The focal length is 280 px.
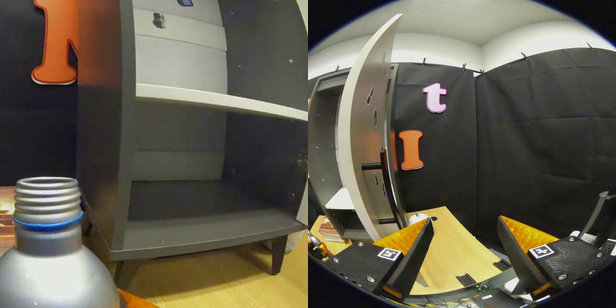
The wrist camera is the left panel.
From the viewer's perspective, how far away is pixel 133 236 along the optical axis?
0.33 meters

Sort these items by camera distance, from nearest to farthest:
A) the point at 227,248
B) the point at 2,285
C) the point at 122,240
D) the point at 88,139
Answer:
the point at 2,285 → the point at 122,240 → the point at 88,139 → the point at 227,248

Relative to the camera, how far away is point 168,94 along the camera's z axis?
306mm

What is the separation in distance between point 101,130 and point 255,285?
416mm

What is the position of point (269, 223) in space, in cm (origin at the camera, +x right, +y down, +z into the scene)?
(20.5, 11.9, 42.3)

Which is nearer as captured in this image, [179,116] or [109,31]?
[109,31]

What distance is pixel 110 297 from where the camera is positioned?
10.0cm

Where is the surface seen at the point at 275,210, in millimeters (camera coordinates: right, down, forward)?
(244, 110, 487)

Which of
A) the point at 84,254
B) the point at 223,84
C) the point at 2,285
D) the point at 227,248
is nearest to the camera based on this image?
the point at 2,285

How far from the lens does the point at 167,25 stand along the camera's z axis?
1.953 feet

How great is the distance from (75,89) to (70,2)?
28.2cm

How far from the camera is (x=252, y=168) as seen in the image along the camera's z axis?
0.60m

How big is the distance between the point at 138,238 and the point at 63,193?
254 mm

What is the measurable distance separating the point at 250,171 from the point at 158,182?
21.8cm

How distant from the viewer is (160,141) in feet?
2.00

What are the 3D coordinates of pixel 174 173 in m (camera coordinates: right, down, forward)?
(0.048, 0.049, 0.635)

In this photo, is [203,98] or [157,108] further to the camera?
[157,108]

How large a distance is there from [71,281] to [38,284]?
1.2cm

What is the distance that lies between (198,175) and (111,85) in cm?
41.5

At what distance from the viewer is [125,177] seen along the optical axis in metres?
0.29

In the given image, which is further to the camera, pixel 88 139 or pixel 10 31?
pixel 10 31

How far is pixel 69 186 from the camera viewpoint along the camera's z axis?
10.0 cm

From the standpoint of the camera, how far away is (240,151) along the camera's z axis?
64.1 cm
